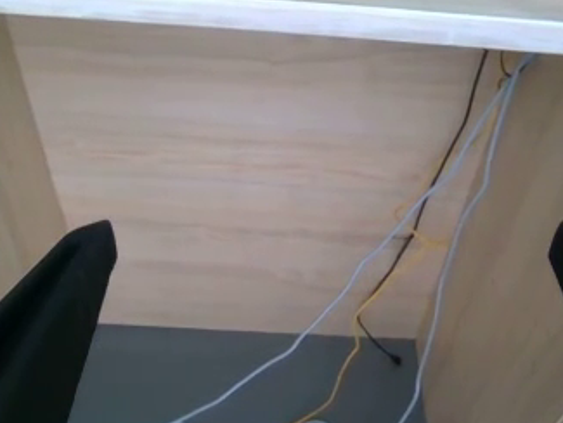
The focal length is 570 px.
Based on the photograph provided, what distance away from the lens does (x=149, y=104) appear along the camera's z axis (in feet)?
3.196

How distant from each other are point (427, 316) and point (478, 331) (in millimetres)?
304

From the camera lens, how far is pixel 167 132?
100.5cm

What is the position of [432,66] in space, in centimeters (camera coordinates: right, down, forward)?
(22.9, -21.2, 90.3)

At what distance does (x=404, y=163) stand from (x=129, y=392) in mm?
741

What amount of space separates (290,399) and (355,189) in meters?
0.482

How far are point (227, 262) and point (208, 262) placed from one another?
3.9cm

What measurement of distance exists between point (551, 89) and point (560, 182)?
0.131m

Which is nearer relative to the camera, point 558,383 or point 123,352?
point 558,383

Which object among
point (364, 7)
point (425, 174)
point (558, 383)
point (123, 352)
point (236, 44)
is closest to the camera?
point (364, 7)

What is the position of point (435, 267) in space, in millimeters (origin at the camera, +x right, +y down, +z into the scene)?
(315, 120, 1180)

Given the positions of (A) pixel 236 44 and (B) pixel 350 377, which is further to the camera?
(B) pixel 350 377

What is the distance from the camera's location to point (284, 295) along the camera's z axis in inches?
49.67

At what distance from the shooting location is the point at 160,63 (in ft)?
3.034

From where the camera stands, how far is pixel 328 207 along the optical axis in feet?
3.592

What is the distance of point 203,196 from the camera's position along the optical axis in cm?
109.1

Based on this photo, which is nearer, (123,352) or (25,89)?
(25,89)

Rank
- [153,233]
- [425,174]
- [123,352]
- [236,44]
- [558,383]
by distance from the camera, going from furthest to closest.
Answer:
1. [123,352]
2. [153,233]
3. [425,174]
4. [236,44]
5. [558,383]

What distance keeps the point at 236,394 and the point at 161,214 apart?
0.420m

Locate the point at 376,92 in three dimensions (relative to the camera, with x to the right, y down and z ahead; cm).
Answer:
(15.1, -18.0, 93.7)

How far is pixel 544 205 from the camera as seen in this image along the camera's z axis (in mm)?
767

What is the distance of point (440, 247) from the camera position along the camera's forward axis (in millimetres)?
1141

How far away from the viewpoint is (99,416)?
1187mm
